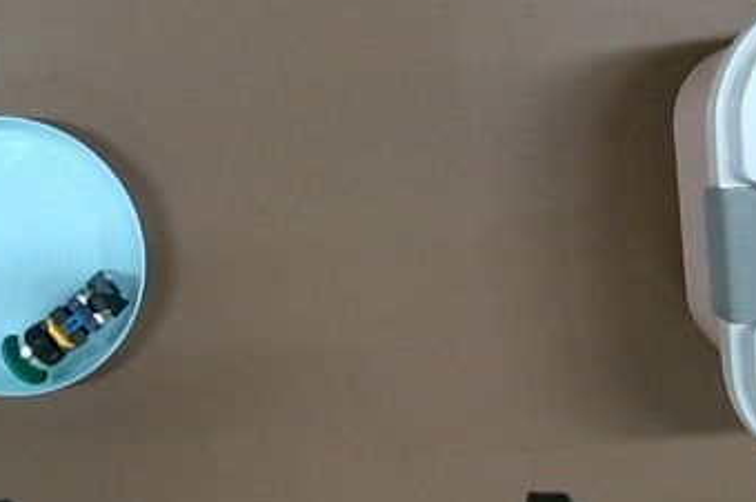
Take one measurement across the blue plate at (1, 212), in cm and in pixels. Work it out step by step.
Actual size ≈ 18.2 cm
Edges: (6, 118), (6, 394)
Size in pixels = 394 − 118 = 276 px
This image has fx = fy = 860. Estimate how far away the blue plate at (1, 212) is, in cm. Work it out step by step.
Depth = focal length × actual size / size in pixels = 860 × 18.2 / 276 = 56.7 cm
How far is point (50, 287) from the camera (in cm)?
57.6
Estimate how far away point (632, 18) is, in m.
0.54
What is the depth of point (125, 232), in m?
0.56
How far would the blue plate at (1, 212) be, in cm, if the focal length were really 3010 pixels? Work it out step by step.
Depth = focal length × actual size / size in pixels = 3010 × 18.2 / 276 = 198.5 cm
